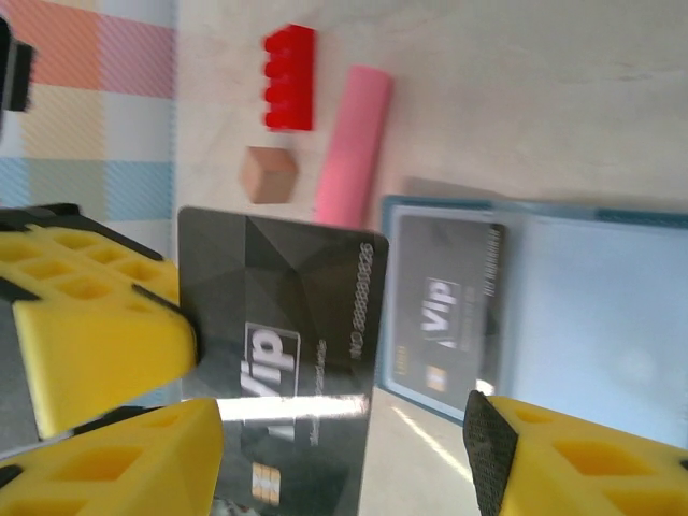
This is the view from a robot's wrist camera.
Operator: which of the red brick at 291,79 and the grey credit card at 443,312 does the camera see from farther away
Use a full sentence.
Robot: Between the red brick at 291,79 and the grey credit card at 443,312, the one lying at greater depth is the red brick.
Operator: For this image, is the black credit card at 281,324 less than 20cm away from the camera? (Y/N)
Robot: Y
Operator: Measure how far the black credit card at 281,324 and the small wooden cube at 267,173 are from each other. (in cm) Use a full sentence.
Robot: From the black credit card at 281,324 to the small wooden cube at 267,173 it is 20.4cm.
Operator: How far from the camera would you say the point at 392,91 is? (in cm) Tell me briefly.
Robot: The point at 392,91 appears at a camera distance of 22.0cm.
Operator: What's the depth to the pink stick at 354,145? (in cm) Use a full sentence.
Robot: The distance between the lens and the pink stick at 354,145 is 21.8cm.
